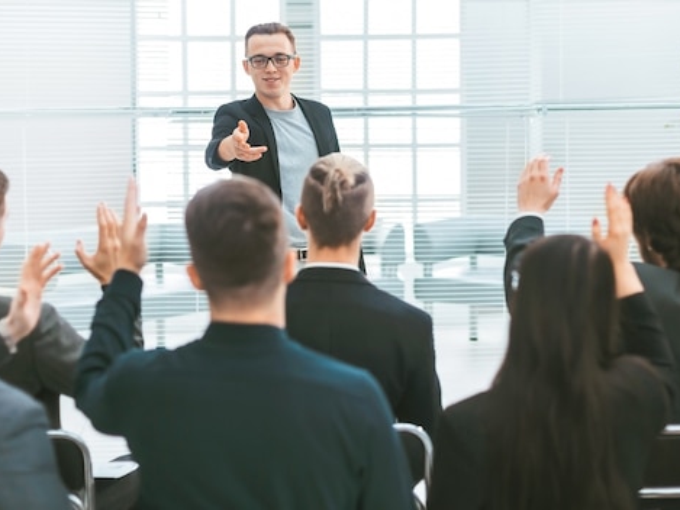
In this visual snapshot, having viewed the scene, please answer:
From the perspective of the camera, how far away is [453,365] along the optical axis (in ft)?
18.7

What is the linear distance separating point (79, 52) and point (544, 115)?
2.09 meters

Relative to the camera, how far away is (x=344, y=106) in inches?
218

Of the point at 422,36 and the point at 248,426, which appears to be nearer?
the point at 248,426

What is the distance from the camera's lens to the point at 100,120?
18.1 feet

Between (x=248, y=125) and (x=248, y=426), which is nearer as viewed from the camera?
(x=248, y=426)

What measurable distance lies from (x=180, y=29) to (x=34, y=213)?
1.05m

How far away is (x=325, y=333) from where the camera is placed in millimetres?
2862

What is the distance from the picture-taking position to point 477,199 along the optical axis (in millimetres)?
5627

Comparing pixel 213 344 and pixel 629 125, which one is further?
pixel 629 125

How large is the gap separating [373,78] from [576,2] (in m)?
0.97

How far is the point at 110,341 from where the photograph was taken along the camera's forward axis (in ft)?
7.92

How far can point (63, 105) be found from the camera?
5.50 metres

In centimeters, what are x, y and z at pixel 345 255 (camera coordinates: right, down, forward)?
(1, 0, 301)

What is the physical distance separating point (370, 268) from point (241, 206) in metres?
3.48

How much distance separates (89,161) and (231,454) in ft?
12.1

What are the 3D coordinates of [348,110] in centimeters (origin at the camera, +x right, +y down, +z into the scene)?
(4, -64, 552)

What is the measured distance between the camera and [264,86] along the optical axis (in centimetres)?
467

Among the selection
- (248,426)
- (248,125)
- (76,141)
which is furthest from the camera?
(76,141)

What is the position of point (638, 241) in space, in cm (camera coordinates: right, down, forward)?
(75, -3, 310)

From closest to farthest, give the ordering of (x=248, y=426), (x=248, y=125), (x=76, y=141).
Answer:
(x=248, y=426) < (x=248, y=125) < (x=76, y=141)

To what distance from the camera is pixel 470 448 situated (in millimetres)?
2195

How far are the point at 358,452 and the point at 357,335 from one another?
80 cm
